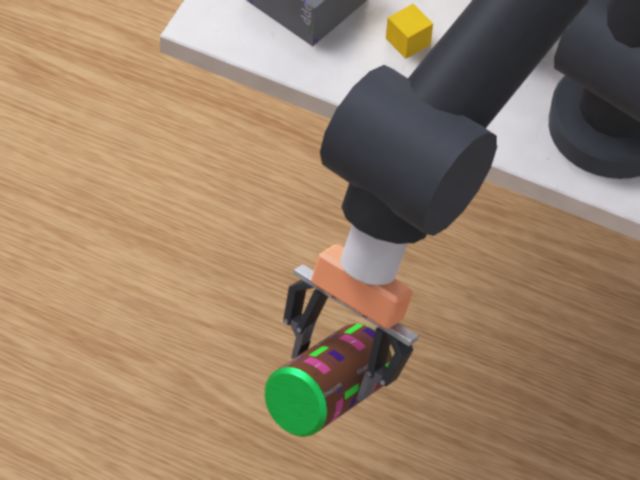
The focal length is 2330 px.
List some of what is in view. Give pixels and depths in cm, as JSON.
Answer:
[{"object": "block", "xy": [409, 30], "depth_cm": 242.2}]

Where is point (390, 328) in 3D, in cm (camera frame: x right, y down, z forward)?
(6.2, 7.8, 204.3)

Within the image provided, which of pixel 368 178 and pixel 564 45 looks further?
pixel 564 45

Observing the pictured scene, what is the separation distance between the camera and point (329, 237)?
125.54 inches

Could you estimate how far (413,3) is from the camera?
2444 millimetres

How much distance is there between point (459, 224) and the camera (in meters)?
3.21

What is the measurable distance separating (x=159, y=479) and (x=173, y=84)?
647 mm

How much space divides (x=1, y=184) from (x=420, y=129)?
139.1 centimetres

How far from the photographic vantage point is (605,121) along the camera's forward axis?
233.6cm

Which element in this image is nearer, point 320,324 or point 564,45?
point 564,45

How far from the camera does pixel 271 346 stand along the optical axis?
3081 millimetres

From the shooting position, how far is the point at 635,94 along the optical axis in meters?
2.26

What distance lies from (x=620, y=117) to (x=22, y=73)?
1.25m

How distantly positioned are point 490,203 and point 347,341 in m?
1.16

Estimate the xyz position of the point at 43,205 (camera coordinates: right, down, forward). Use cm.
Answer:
(-38.0, -4.7, 320.0)

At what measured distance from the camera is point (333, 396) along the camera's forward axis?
2.05m

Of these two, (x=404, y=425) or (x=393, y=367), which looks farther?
(x=404, y=425)

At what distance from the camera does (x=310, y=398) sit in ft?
6.71
